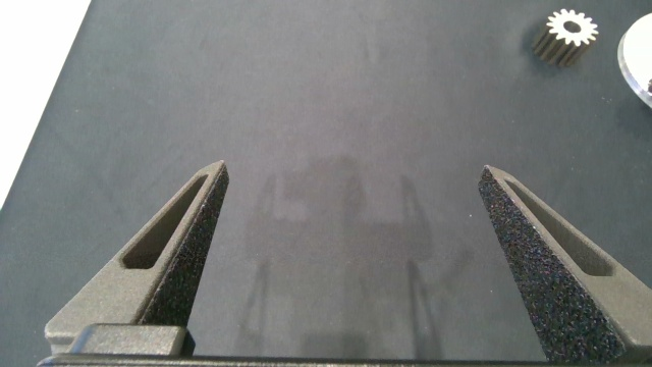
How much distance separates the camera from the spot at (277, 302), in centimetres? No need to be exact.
22 cm
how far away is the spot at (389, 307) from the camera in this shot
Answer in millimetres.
221 mm
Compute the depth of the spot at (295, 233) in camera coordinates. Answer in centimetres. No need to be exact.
24 cm
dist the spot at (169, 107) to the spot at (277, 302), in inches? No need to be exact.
7 in
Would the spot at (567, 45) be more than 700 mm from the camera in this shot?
no
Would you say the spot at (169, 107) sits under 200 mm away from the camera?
no
